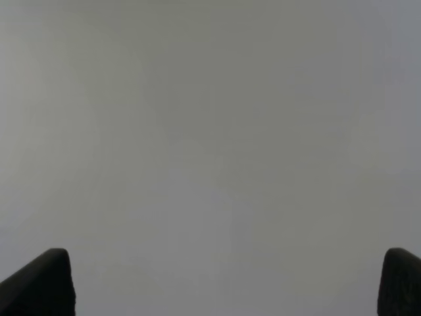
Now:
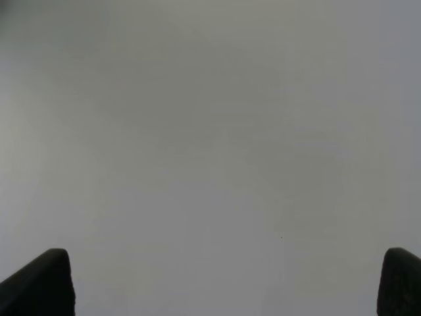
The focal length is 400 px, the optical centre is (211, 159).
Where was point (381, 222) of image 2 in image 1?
[351, 174]
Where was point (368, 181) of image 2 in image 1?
[345, 131]
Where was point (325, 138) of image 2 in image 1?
[307, 81]
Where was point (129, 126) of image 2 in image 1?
[87, 53]
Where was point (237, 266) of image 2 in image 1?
[203, 214]
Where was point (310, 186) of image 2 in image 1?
[285, 134]
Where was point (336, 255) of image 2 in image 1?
[303, 205]
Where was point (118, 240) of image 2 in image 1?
[76, 183]
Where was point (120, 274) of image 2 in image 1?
[79, 218]
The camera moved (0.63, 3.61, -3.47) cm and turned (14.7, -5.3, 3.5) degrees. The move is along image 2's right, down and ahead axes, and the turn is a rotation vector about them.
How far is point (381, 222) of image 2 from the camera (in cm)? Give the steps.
Same point in image 1: (351, 174)
Lens distortion: small
With the camera's turn undone = (351, 174) rotated by (-14.7, 5.3, -3.5) degrees = (405, 272)
Disparity in y = 272 - 222 = 50 px
Pixels from centre = 272 - 159 = 113 px
Depth = (focal length × move down - pixels from centre × move ahead) / disparity = (400 × 3.61 - 113 × (-3.47)) / 50 = (1444 - (-392.11)) / 50 = 1836.11 / 50 = 36.7 cm
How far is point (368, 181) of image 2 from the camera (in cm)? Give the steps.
Same point in image 1: (345, 131)
Lens distortion: small
With the camera's turn undone = (345, 131) rotated by (-14.7, 5.3, -3.5) degrees = (391, 226)
Disparity in y = 226 - 181 = 45 px
Pixels from centre = 226 - 159 = 67 px
Depth = (focal length × move down - pixels from centre × move ahead) / disparity = (400 × 3.61 - 67 × (-3.47)) / 45 = (1444 - (-232.49)) / 45 = 1676.49 / 45 = 37.3 cm
